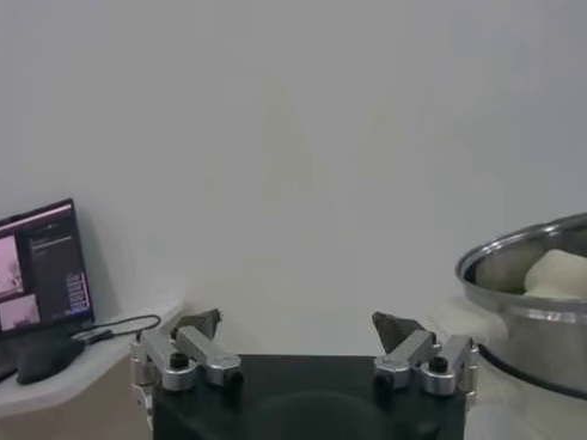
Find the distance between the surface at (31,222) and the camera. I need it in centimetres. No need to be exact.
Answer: approx. 81 centimetres
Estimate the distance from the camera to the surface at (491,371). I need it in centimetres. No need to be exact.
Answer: approx. 35 centimetres
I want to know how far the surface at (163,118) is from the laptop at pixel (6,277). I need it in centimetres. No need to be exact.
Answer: approx. 49 centimetres
